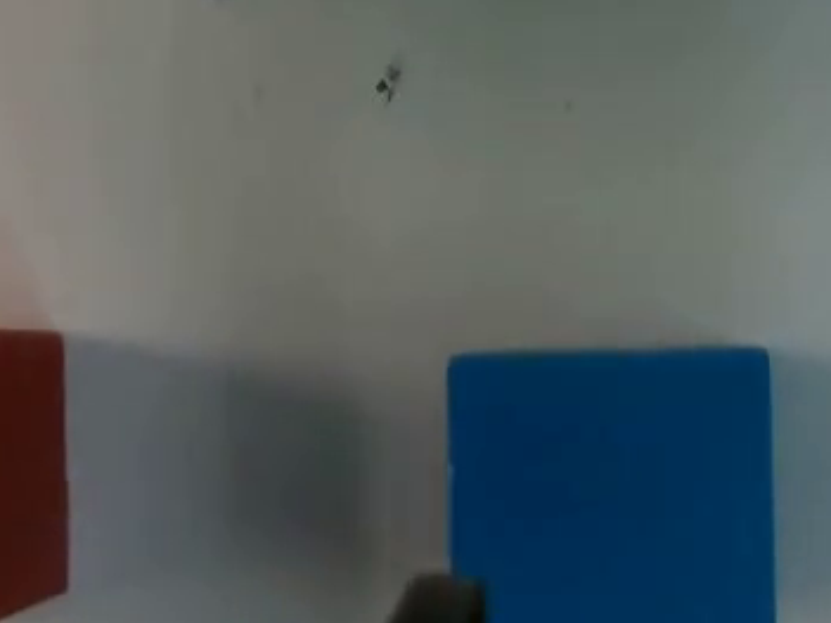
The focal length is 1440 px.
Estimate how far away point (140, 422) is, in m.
0.275
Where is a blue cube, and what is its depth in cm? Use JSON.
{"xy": [607, 472], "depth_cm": 22.1}
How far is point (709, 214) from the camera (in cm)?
27.2
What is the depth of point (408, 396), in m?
0.273
